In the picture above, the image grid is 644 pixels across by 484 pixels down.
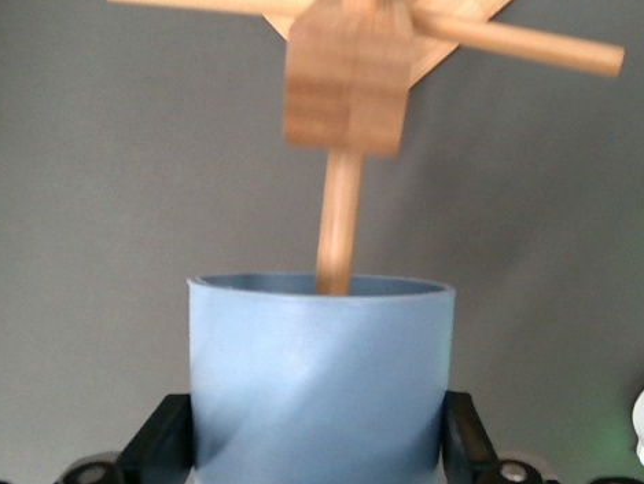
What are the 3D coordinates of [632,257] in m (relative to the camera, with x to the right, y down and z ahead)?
(0.292, 0.015, 0.487)

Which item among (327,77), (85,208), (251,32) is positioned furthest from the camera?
(85,208)

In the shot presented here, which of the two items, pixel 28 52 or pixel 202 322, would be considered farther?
pixel 28 52

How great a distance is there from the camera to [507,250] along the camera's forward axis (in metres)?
0.501

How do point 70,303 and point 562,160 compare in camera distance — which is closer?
point 562,160

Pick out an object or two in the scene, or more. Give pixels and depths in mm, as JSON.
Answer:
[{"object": "rack", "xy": [352, 54], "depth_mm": 103}, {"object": "cup", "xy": [320, 398], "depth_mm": 123}]

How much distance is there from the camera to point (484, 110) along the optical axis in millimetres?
437

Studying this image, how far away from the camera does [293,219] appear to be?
0.511m

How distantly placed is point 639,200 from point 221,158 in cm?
37.7

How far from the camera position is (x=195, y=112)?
1.540ft

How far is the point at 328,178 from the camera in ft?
0.465

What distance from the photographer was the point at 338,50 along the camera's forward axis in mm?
103

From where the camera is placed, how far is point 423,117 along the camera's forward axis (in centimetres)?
44.7

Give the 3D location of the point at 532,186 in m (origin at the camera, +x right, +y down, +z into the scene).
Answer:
(0.187, -0.050, 0.465)

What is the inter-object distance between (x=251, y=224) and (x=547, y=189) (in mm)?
275

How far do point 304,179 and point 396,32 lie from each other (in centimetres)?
38.5

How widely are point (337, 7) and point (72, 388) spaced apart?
67.4 centimetres

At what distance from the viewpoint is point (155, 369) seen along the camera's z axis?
0.634m
